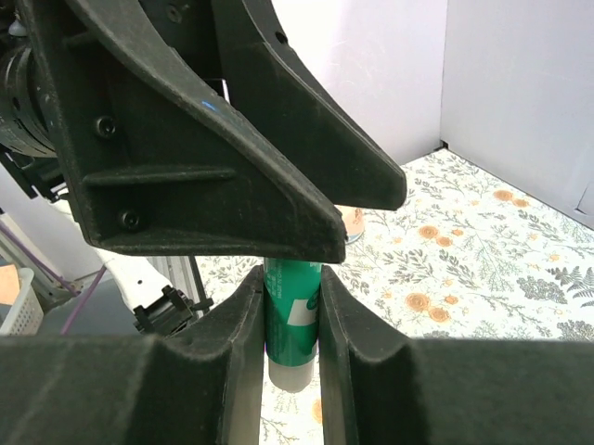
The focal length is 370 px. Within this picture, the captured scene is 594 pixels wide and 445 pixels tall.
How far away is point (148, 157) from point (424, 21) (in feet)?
2.92

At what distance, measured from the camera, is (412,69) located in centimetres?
86.8

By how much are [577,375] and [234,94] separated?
140 millimetres

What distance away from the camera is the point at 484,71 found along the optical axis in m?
0.80

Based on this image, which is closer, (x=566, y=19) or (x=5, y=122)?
(x=5, y=122)

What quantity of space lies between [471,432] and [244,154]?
79 mm

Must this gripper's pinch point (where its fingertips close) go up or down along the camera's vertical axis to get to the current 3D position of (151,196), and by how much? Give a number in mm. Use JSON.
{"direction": "up", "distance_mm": 29}

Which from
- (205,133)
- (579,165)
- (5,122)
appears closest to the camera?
(205,133)

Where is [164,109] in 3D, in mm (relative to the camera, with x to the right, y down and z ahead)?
(-37, -32, 101)

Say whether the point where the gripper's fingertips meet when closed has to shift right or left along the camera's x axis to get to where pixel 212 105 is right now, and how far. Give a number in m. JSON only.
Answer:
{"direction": "left", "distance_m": 0.021}

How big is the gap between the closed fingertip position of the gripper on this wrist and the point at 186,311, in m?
0.46

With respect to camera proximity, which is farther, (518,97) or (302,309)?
(518,97)

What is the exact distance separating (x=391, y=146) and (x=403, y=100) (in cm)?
12.1

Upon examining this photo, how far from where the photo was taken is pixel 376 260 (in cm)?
71.1

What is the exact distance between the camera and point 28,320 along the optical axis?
0.68 metres

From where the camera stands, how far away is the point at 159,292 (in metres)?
0.53

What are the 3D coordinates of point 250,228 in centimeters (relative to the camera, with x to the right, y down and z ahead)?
(-1.3, 0.1, 10.3)

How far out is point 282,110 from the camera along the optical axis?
0.14m

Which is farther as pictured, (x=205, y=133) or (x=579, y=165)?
(x=579, y=165)

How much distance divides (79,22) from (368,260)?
65.8cm

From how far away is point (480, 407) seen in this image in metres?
0.03

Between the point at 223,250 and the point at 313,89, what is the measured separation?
6.7cm

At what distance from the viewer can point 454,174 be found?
87.8cm

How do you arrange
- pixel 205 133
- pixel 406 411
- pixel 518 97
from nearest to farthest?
pixel 406 411 → pixel 205 133 → pixel 518 97

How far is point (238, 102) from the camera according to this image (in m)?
0.14

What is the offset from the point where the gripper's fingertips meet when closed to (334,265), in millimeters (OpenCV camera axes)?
(75, 58, 570)

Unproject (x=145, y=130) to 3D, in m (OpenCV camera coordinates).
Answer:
(-0.045, -0.028, 0.107)
